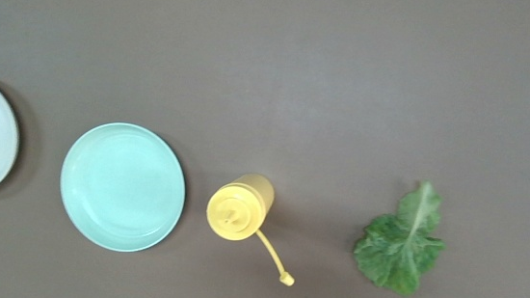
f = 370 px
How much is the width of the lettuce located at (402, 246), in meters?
0.106 m
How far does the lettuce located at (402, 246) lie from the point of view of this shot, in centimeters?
54.4 cm
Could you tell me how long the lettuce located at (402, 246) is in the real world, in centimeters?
15.4 cm
